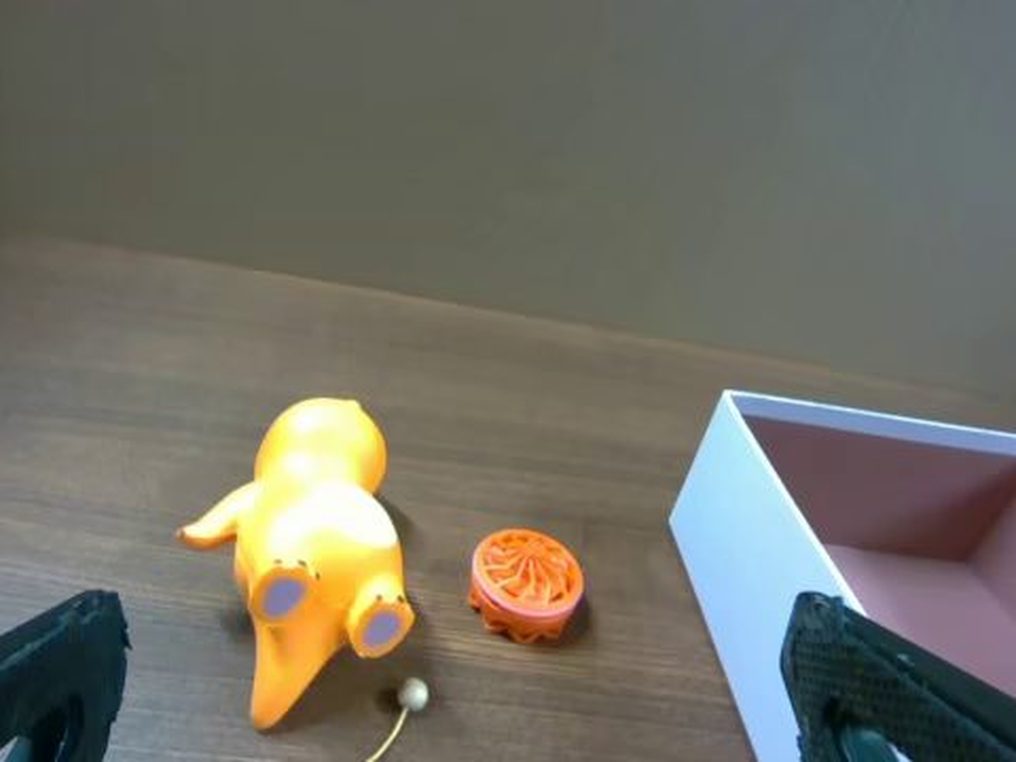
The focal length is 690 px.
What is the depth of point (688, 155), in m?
0.56
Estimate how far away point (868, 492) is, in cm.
38.1
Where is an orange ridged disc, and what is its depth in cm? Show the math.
Location: (525, 581)
Opposite edges: (470, 586), (583, 586)
Size in the image = 583 − 470 = 113 px
Real size ≈ 5.1 cm
Depth = focal length × real size / size in the image = 690 × 5.1 / 113 = 31.1 cm
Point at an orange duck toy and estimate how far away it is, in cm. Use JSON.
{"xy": [318, 553], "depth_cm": 24.3}
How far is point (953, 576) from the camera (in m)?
0.40
